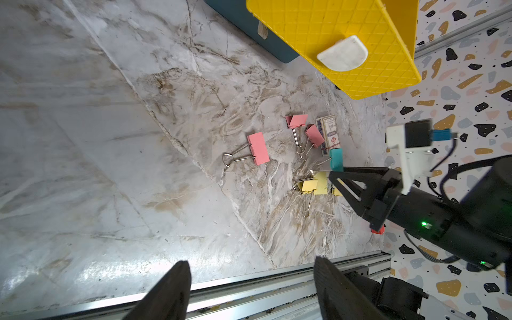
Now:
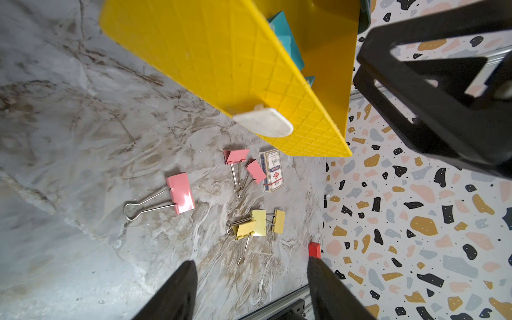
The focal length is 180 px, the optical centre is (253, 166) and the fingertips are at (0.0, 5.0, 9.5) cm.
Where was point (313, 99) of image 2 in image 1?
[388, 20]
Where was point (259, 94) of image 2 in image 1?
[341, 29]
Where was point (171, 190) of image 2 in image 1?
[251, 146]
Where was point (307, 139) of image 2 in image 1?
[376, 71]
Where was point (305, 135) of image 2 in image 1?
[375, 65]
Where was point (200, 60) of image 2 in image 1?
[304, 9]
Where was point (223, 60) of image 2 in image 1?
[322, 3]
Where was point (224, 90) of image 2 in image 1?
[314, 33]
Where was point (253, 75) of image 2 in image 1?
[341, 11]
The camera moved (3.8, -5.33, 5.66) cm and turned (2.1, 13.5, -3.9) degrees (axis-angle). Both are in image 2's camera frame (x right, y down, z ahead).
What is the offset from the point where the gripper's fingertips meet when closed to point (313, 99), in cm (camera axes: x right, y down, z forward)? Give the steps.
Same point in image 1: (388, 20)
Lens distortion: small, but non-square pixels can throw off triangulation
Depth by eye ≈ 9.9 cm
Right of the camera ≈ 3.4 cm
Down from the camera ≈ -3.5 cm
Offset = (right, down, depth) - fingertips = (3.4, -3.5, 9.9) - (0.0, 5.0, 9.5) = (3.4, -8.5, 0.4) cm
Between the fingers? no
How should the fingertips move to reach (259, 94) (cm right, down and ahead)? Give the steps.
Same point in image 1: (341, 29)
Lens distortion: small
With the camera's turn undone = (341, 29) rotated by (-2.1, -13.5, 3.9) degrees = (299, 54)
Disparity in x = 299 - 259 = 40 px
Pixels from centre = 299 - 253 = 46 px
Depth = (focal length * move right - pixels from centre * move ahead) / disparity = (180 * 3.8 - 46 * 5.66) / 40 = (684 - 260.36) / 40 = 423.64 / 40 = 10.6 cm
Right of the camera ≈ 0.4 cm
Down from the camera ≈ -4.0 cm
Offset = (right, down, depth) - fingertips = (0.4, -4.0, 10.6) - (0.0, 5.0, 9.5) = (0.4, -9.0, 1.1) cm
Between the fingers? no
